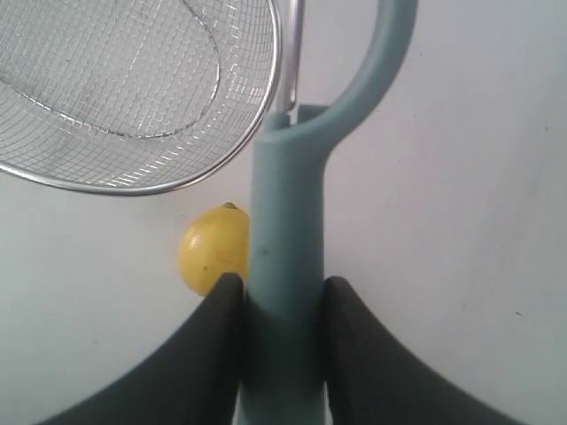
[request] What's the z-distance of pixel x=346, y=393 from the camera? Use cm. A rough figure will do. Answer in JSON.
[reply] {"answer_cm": 8}
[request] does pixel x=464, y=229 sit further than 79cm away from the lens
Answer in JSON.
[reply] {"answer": false}
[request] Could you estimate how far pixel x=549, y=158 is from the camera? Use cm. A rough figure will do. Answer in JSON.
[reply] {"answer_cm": 34}
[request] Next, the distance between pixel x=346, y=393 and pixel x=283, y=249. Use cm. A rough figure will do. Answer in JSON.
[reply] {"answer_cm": 4}
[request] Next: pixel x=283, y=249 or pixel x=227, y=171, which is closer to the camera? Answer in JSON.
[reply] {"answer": "pixel x=283, y=249"}
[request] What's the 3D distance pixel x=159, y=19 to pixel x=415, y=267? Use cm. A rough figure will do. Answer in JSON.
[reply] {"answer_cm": 28}
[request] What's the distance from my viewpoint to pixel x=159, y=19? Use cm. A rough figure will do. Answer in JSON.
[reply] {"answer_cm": 34}
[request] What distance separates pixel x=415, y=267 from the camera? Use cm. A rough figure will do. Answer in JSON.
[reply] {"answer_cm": 34}
